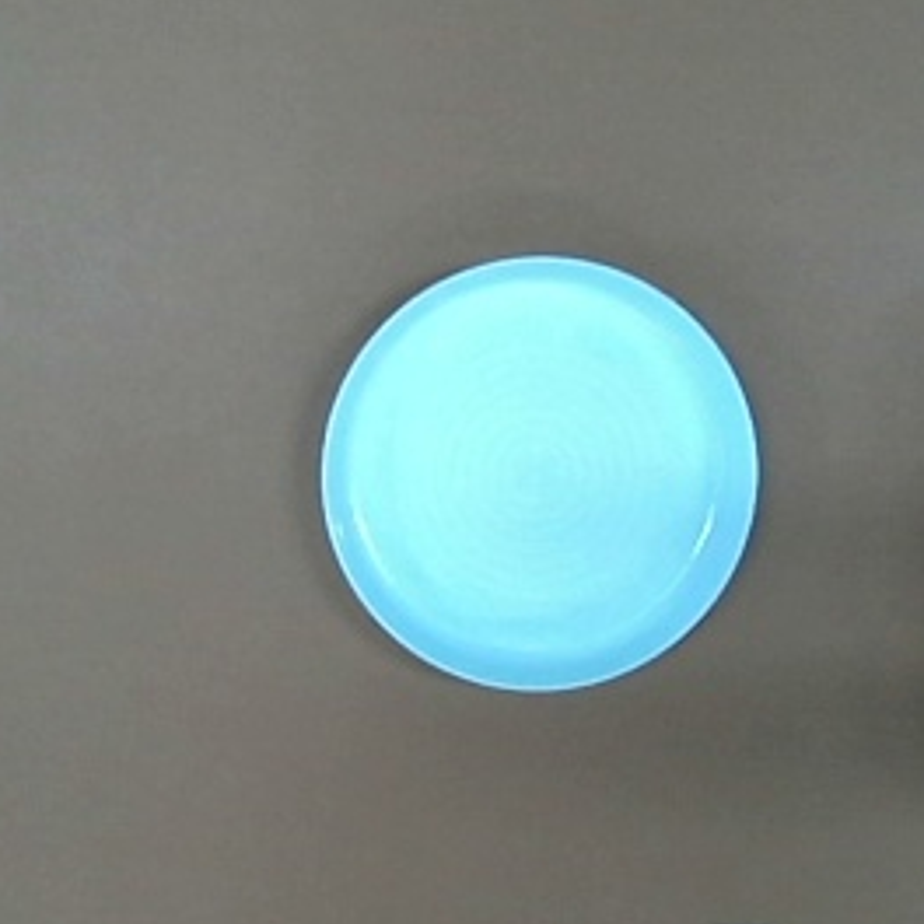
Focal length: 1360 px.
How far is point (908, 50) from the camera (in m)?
0.58
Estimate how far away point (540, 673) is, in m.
0.59
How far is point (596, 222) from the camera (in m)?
0.59
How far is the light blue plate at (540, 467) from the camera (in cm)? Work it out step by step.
Real size ≈ 18.8 cm
Edges: (386, 628), (696, 318)
Size in the image = √((696 - 386)² + (628 - 318)²) = 438 px
Distance = focal length · real size / size in the image = 1360 · 18.8 / 438 = 58.4 cm
